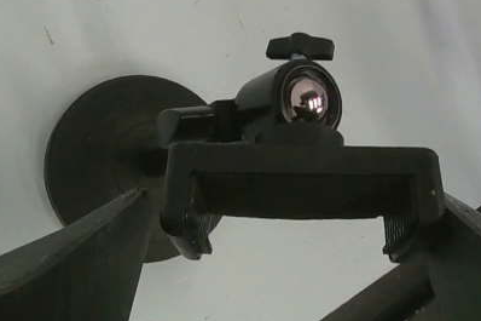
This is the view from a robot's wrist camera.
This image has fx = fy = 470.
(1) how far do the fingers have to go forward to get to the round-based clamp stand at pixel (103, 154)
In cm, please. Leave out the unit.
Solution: 8.3
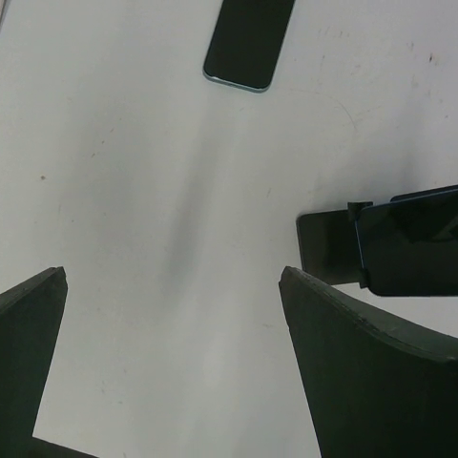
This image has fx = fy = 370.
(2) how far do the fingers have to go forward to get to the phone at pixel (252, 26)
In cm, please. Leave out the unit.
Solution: 31.4
